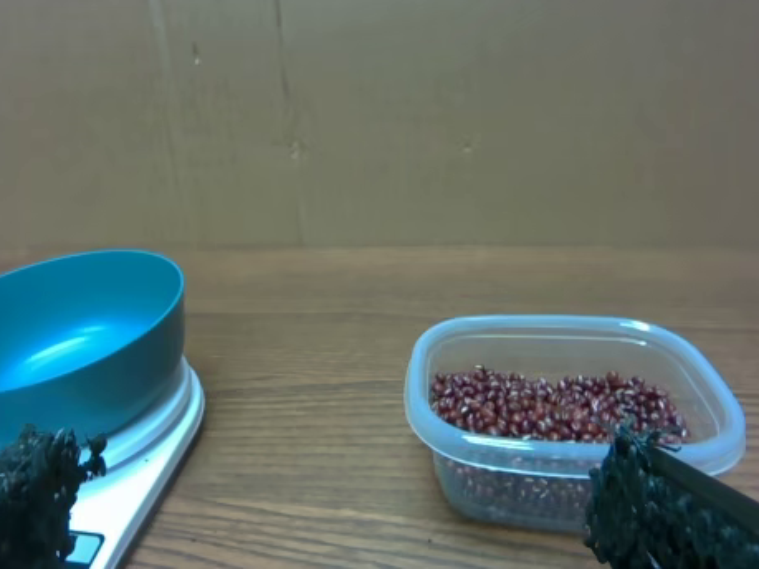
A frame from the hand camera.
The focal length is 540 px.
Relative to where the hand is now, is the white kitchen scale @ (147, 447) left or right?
Left
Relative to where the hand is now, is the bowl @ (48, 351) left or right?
Left
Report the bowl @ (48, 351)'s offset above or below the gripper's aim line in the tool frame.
14.8cm down
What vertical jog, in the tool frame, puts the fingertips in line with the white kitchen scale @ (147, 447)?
16.4cm down
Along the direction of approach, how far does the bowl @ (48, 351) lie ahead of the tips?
25.9cm
